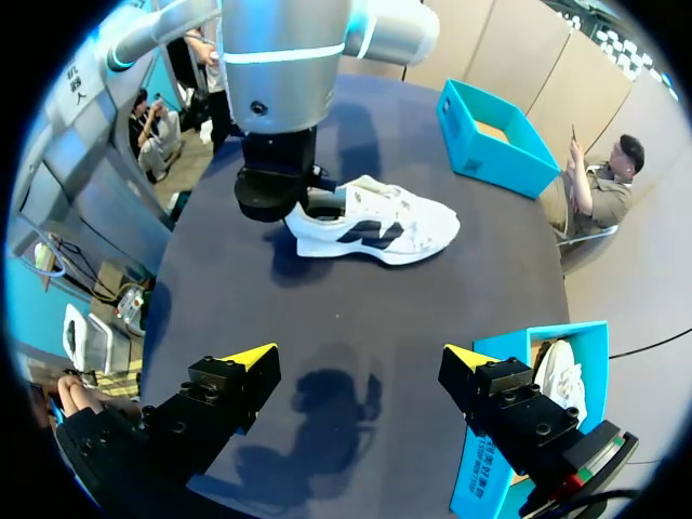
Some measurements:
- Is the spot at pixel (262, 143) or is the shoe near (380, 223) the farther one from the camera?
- The shoe near (380, 223)
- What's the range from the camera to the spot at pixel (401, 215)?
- Roughly 0.335 m
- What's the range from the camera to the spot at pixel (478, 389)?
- Roughly 0.073 m
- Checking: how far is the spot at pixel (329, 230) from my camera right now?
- Roughly 0.322 m
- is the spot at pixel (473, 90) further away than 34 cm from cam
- Yep
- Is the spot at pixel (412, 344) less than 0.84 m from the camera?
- Yep
